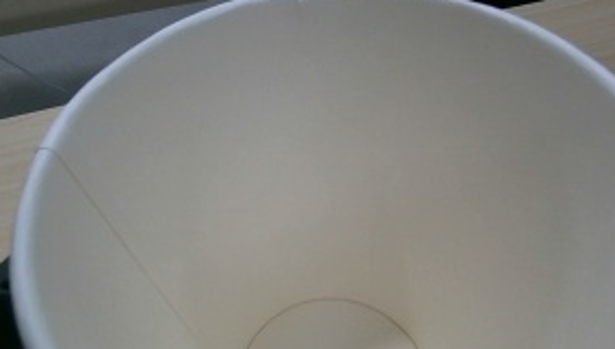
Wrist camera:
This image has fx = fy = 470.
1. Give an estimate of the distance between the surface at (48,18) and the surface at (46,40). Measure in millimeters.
646 mm
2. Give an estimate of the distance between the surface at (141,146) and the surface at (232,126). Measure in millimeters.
22 mm
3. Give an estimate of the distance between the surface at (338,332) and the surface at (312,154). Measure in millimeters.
64 mm
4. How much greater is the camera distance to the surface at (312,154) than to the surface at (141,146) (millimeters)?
Looks like 29 mm.
